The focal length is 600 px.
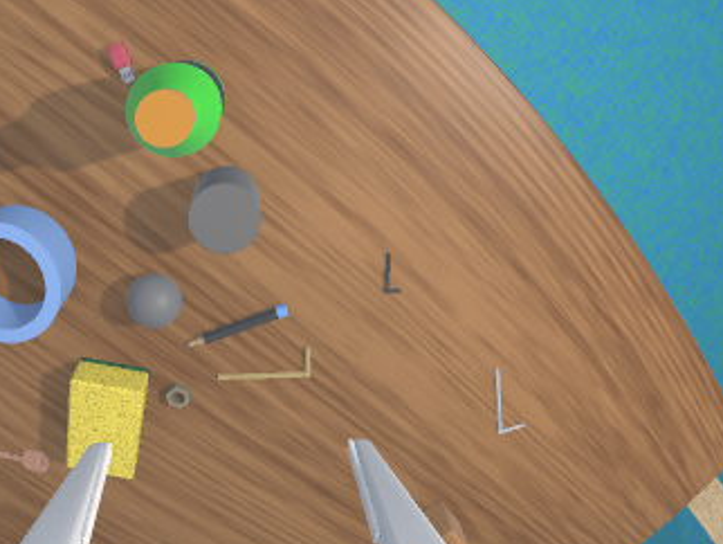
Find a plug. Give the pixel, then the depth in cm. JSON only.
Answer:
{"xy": [122, 61], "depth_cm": 38.2}

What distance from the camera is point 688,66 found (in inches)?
50.07

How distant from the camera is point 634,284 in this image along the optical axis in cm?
54.5

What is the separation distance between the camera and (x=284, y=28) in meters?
0.408

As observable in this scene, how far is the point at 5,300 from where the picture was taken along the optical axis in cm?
43.5

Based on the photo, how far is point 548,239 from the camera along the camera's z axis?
1.673ft

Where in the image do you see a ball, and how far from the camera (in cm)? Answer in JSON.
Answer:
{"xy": [153, 300], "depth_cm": 42.1}

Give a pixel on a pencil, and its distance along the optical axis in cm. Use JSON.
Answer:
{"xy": [241, 324], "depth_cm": 47.5}

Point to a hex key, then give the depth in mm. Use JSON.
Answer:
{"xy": [295, 374], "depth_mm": 507}

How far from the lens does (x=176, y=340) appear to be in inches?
18.87

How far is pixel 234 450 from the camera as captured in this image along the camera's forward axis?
0.531 m

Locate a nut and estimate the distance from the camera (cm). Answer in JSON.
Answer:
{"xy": [178, 401], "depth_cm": 49.4}

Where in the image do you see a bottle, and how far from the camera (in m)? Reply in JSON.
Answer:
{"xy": [174, 111], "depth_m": 0.282}
